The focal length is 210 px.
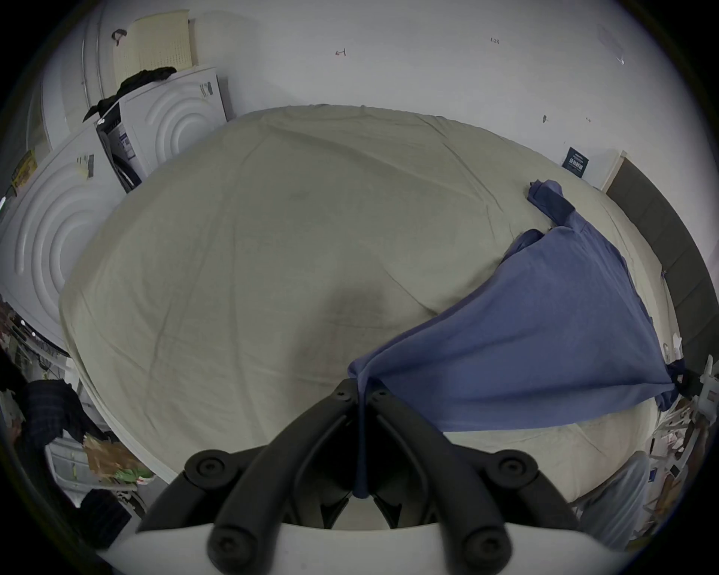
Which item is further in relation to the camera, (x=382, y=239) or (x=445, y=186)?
(x=445, y=186)

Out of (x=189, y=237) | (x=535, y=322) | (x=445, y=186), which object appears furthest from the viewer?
(x=445, y=186)

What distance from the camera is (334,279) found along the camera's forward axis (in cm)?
18.7

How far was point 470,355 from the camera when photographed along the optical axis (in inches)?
5.97

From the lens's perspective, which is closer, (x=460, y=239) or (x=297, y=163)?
(x=460, y=239)

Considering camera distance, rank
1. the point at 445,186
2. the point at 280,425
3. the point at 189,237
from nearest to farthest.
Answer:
1. the point at 280,425
2. the point at 189,237
3. the point at 445,186

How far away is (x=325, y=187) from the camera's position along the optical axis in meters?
0.27

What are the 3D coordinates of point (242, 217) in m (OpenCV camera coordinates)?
(-0.148, -0.090, 0.235)

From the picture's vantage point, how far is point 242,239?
0.21 metres

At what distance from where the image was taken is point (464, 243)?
0.22m

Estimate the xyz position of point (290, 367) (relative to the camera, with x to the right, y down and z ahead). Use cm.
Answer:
(-5.1, 5.8, 14.4)

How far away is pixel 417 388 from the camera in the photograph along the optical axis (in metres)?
0.13

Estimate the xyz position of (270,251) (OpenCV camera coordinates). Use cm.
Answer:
(-9.1, -3.8, 20.4)

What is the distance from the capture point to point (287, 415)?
0.411ft

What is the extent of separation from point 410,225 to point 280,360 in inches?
7.48

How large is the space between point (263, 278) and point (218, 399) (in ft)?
0.37

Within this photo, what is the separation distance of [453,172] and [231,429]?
446 mm

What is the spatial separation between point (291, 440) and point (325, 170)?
0.33 metres

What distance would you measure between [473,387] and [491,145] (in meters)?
0.70

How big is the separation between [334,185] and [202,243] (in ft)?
0.62

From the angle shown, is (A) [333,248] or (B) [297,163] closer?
(A) [333,248]

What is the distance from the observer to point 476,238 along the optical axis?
0.731 ft

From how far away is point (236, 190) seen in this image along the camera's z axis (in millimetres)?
271
